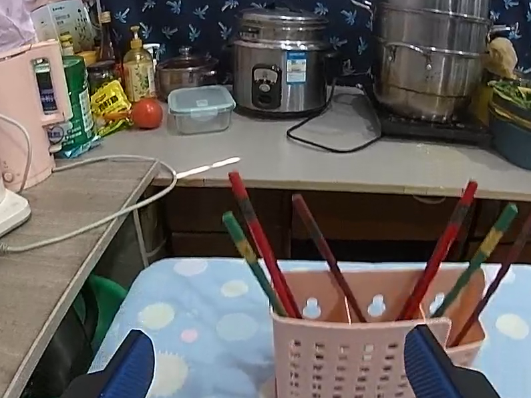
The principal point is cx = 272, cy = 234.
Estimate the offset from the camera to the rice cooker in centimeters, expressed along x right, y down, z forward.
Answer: (0.7, -36.1, 88.9)
